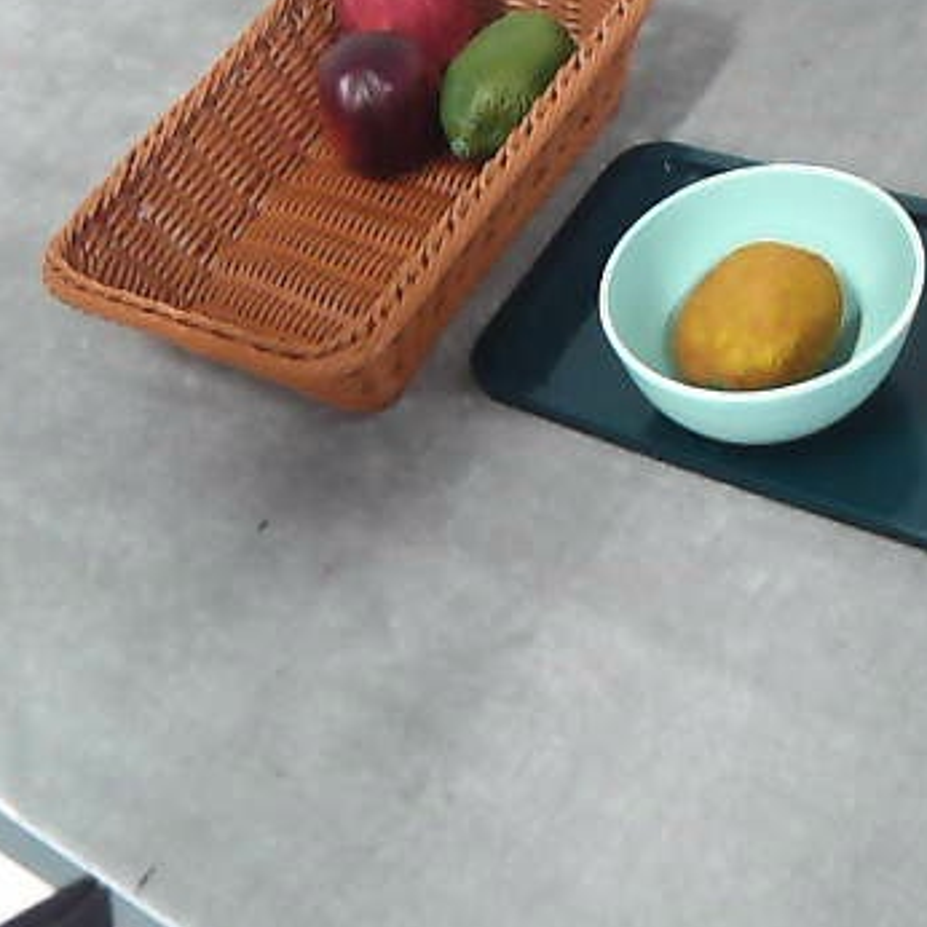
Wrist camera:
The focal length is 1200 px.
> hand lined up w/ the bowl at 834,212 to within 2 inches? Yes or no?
No.
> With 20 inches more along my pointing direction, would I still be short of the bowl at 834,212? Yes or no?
No.
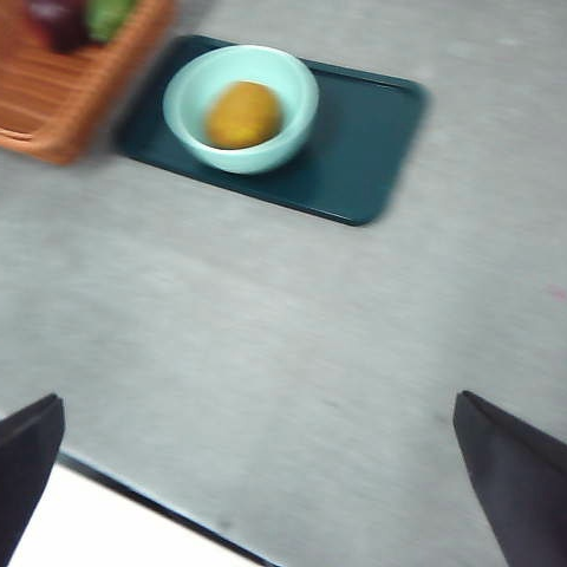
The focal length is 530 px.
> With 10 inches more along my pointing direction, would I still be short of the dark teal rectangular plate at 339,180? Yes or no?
Yes.
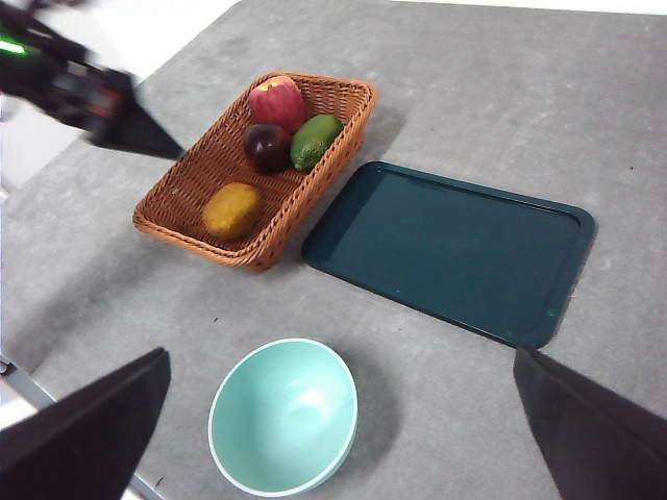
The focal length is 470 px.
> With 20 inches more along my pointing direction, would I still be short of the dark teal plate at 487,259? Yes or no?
No.
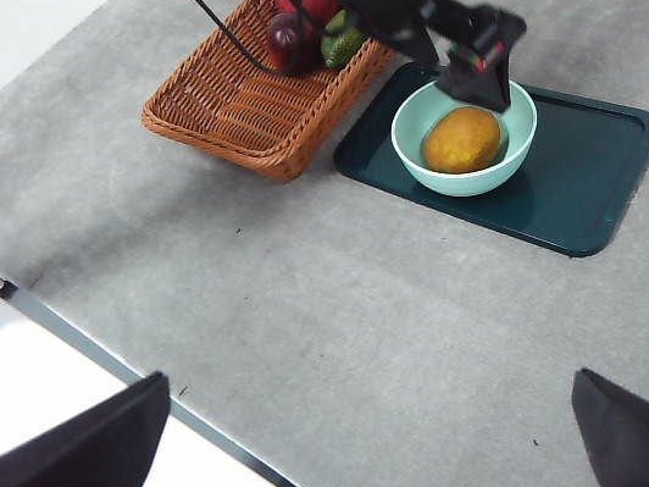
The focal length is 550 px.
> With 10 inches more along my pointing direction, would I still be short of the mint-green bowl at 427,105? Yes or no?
Yes.
